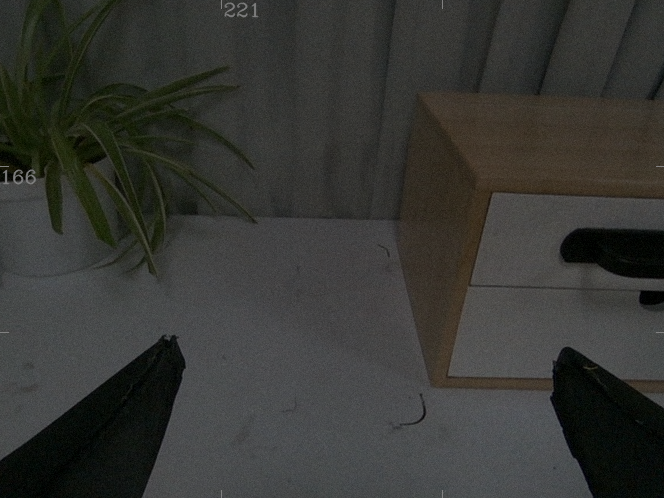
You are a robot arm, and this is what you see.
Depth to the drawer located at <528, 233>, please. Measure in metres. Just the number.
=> 0.341
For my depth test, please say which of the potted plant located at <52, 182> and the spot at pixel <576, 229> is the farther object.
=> potted plant located at <52, 182>
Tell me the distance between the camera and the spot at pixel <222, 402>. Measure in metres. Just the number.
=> 0.395
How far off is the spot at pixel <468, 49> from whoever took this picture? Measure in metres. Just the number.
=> 0.544
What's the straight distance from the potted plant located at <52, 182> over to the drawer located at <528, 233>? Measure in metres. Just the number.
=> 0.405
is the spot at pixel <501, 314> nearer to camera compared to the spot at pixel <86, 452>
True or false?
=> false
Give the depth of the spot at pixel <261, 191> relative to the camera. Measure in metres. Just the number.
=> 0.658
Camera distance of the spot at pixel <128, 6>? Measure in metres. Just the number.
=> 0.520
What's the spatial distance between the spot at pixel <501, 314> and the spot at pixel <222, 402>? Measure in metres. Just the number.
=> 0.246
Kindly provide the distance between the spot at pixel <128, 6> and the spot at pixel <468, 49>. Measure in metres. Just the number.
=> 0.396
